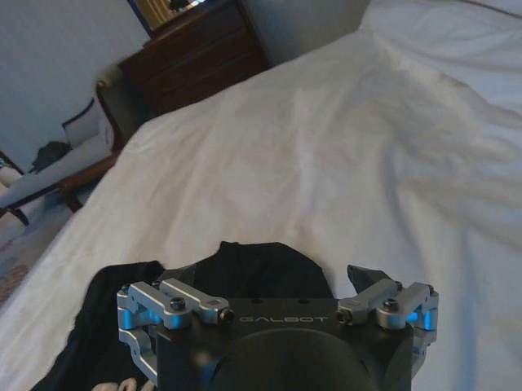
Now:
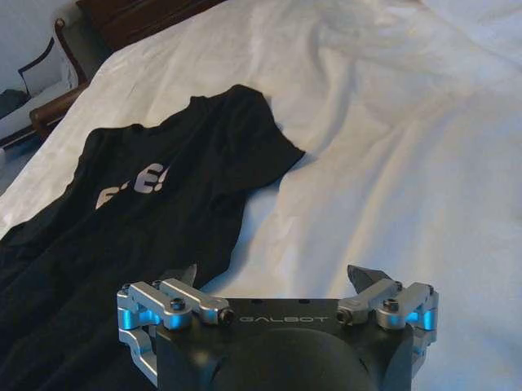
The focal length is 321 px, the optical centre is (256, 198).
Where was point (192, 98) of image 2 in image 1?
[221, 242]
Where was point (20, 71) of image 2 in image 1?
[63, 125]
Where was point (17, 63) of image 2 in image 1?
[61, 116]
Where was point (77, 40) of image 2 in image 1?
[116, 98]
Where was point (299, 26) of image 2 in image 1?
[363, 141]
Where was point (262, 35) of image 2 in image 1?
[311, 143]
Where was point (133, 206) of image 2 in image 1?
out of view
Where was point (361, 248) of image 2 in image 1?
out of view
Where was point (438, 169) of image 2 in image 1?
out of view
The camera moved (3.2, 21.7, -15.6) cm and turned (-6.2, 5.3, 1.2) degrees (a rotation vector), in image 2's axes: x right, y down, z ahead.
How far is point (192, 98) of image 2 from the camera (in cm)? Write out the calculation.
Match in image 1: (221, 242)
Lens distortion: small
Corrected for the turn = (221, 242) rotated by (6.2, -5.3, -1.2) degrees = (192, 208)
Shift in y = 208 - 98 = 110 px
Pixels from centre = 208 - 198 = 10 px
Depth = (focal length * move down - pixels from centre * move ahead) / shift = (321 * 21.7 - 10 * (-15.6)) / 110 = (6965.7 - (-156)) / 110 = 7121.7 / 110 = 64.7 cm
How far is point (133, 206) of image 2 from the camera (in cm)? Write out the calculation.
Match in image 1: out of view, so can't triangulate
Estimated depth ~ 48.9 cm
